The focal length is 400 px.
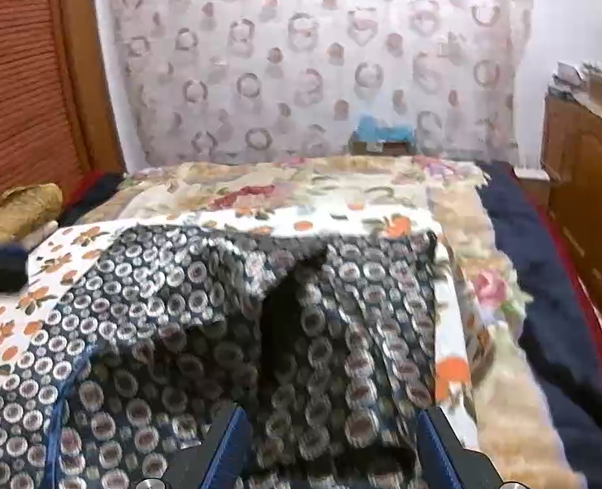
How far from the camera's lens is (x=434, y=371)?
0.216 m

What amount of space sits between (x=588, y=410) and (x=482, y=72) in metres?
1.822

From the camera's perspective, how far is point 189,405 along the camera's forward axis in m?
0.213

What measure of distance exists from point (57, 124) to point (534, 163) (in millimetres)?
2268

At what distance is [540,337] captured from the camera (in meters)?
0.566

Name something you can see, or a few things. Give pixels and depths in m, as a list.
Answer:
- dark blue cover (555, 327): 0.585 m
- floral blanket (276, 191): 1.289 m

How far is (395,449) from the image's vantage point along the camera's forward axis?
6.08 inches

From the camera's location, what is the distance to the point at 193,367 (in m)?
0.230

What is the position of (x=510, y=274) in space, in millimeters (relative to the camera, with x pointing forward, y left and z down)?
(736, -426, 50)

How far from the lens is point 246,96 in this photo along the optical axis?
208.4cm

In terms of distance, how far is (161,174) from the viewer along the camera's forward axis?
1503 millimetres

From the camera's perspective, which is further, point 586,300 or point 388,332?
point 586,300

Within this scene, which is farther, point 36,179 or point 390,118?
point 390,118

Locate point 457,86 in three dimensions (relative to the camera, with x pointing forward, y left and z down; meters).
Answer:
(1.838, -0.776, -0.841)

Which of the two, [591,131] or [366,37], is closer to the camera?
[591,131]

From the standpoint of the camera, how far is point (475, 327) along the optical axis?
1.568 feet

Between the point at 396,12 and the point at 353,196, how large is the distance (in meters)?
1.221

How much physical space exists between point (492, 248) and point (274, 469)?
0.814 m
